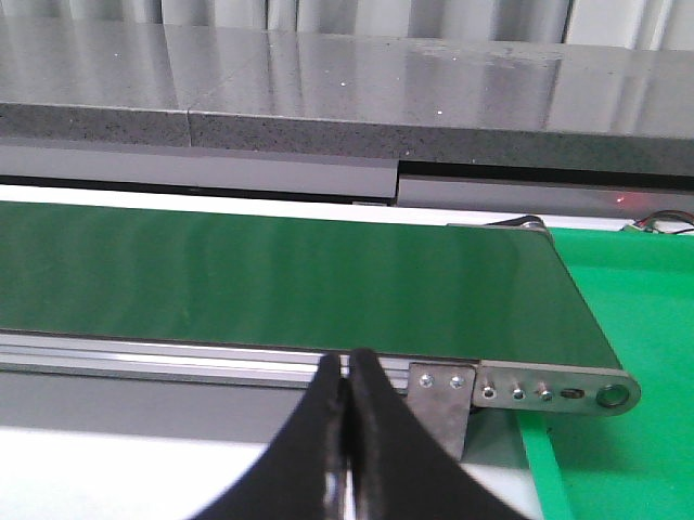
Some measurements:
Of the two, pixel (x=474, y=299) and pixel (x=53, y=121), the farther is pixel (x=53, y=121).
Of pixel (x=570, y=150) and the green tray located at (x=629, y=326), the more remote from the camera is pixel (x=570, y=150).
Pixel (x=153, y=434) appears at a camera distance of 0.313 m.
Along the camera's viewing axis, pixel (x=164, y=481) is 0.287 m out.
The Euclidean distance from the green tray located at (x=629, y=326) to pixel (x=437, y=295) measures 0.189 m.
